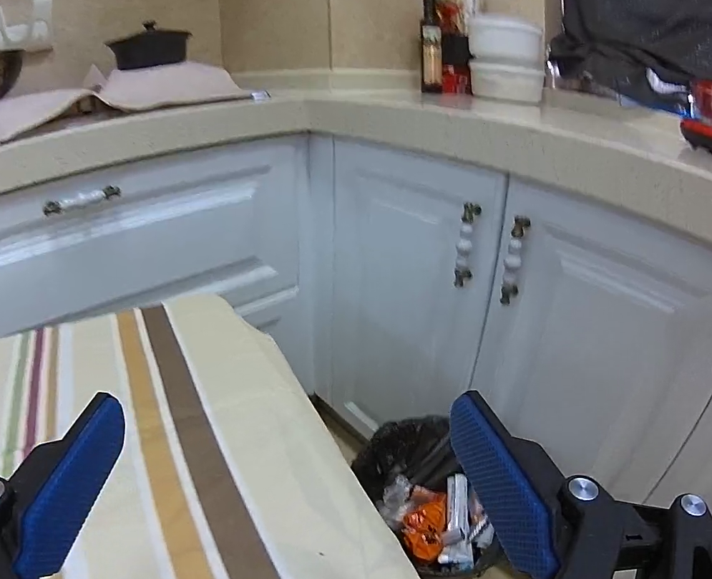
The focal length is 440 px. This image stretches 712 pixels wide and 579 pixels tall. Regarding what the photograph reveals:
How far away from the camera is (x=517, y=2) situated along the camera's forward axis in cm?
88.8

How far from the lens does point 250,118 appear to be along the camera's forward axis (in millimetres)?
667

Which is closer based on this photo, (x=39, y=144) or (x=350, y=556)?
(x=350, y=556)

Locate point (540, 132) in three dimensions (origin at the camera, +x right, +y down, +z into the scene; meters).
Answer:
(0.210, -0.170, 0.439)

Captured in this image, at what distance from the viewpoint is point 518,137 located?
1.518 feet

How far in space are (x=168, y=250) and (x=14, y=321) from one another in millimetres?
284

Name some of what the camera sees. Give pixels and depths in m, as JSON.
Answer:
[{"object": "striped tablecloth", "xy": [157, 461], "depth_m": 0.301}]

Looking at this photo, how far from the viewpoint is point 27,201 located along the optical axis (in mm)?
479

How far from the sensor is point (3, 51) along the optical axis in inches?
19.90

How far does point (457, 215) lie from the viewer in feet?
1.967

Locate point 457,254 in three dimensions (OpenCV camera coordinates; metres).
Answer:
(0.137, -0.047, 0.582)

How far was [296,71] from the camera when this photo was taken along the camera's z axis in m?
0.908

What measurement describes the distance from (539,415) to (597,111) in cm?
68.3

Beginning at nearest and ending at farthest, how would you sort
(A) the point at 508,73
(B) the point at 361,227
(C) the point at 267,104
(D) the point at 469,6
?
(C) the point at 267,104
(B) the point at 361,227
(A) the point at 508,73
(D) the point at 469,6

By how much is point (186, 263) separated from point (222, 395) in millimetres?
399

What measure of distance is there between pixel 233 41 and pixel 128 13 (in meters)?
0.314

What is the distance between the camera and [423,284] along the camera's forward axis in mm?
693

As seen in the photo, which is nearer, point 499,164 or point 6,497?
point 6,497
